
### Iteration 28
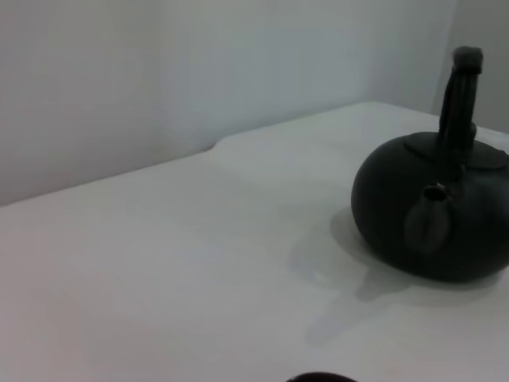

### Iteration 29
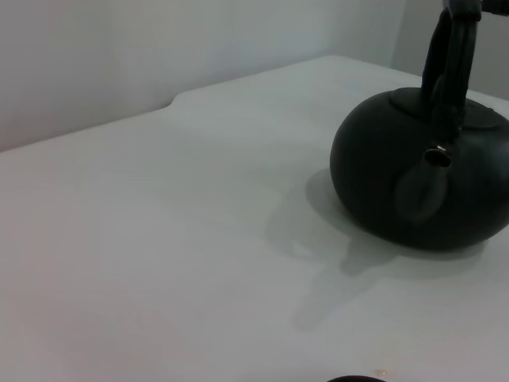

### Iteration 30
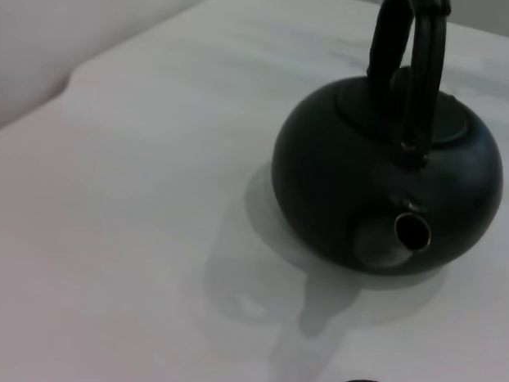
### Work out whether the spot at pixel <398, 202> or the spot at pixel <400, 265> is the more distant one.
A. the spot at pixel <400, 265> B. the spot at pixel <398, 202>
A

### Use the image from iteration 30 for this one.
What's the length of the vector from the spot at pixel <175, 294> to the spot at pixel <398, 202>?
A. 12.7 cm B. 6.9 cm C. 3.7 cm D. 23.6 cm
A

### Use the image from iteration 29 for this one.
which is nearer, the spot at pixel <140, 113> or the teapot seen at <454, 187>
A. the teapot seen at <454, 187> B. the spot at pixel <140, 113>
A

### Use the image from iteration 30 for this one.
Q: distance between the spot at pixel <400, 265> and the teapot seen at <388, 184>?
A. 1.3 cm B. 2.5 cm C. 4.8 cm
C

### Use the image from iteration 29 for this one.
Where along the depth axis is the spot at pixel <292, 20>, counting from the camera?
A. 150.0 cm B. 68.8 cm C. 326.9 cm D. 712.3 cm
B

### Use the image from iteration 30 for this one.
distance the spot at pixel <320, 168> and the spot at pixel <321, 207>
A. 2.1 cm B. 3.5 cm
A

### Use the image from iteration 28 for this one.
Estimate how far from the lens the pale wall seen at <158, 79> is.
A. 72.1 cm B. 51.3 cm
B

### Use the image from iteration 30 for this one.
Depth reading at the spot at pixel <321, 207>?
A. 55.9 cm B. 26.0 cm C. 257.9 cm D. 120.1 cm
B

